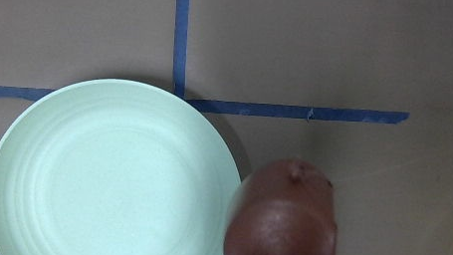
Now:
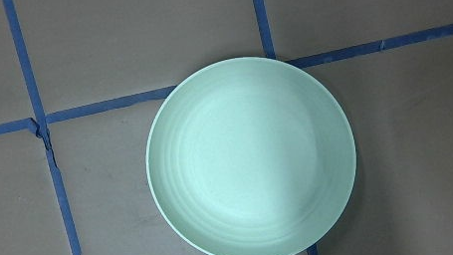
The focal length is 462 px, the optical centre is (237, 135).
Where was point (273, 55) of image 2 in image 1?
[182, 87]
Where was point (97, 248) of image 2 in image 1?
out of view
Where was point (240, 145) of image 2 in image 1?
[114, 182]
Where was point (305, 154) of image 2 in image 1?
[188, 214]
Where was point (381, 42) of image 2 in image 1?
[310, 109]
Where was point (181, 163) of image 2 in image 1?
[37, 185]
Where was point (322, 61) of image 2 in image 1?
[237, 111]
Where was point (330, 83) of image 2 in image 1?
[239, 139]
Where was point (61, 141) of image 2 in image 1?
out of view
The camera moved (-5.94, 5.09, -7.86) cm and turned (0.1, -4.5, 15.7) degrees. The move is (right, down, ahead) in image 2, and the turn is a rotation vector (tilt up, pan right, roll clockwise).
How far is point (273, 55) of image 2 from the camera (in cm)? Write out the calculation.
In image 1: (182, 87)
Lens distortion: small
Corrected for the turn = (182, 87) rotated by (-0.1, 4.5, -15.7) degrees = (207, 100)
Shift in x = 207 - 273 = -66 px
Pixels from centre = 207 - 237 = -30 px
Depth = (focal length × move right - pixels from centre × move ahead) / shift = (462 × (-5.94) - (-30) × (-7.86)) / (-66) = (-2744.28 - 235.8) / (-66) = -2980.08 / (-66) = 45.2 cm
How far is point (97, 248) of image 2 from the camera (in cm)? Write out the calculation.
In image 1: out of view, so can't triangulate
Depth by eye ≈ 48.7 cm
